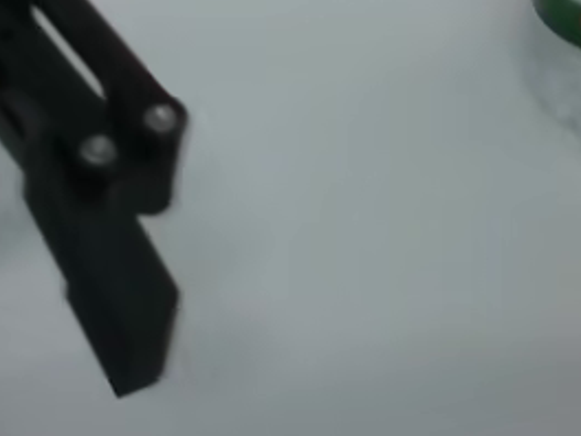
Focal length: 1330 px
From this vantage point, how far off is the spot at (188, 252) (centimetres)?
I'd say 30.2 centimetres.
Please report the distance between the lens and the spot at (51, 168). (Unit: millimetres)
163 millimetres or so.
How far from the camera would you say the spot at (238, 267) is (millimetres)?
About 297 millimetres from the camera.
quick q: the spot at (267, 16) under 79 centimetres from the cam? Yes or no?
yes
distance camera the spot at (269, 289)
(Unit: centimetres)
Approximately 29.2 centimetres.
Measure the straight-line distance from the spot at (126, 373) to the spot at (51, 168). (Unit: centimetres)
Roughly 2.7 centimetres in a straight line.
